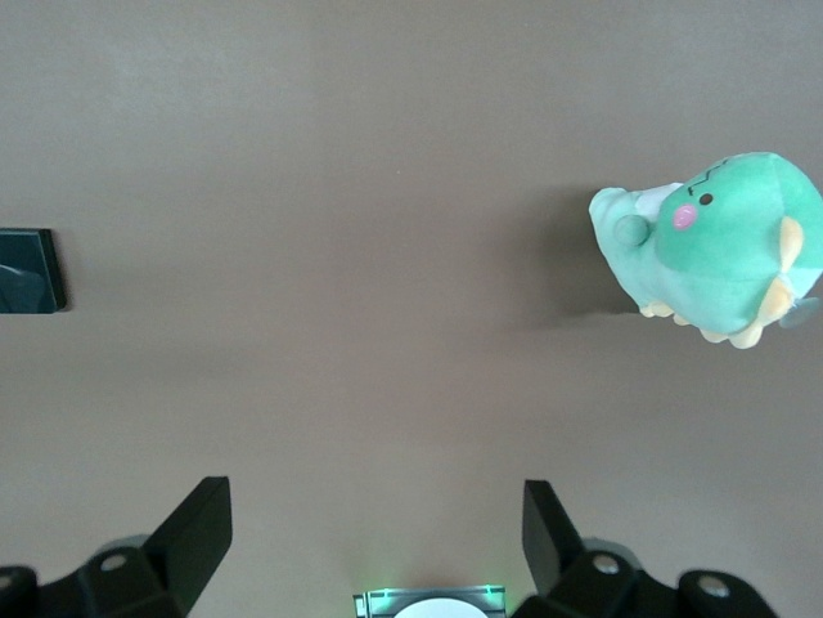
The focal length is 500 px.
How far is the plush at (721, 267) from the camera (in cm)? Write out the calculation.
Physical size ~ 12.6 cm
Opposite edges: (698, 174), (742, 348)
Size in the image = sqrt((742 - 698)**2 + (348 - 174)**2) = 179 px
Distance = focal length * physical size / size in the image = 500 * 12.6 / 179 = 35.2 cm
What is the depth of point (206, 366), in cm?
53.2
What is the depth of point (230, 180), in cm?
46.9
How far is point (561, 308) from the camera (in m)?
0.514
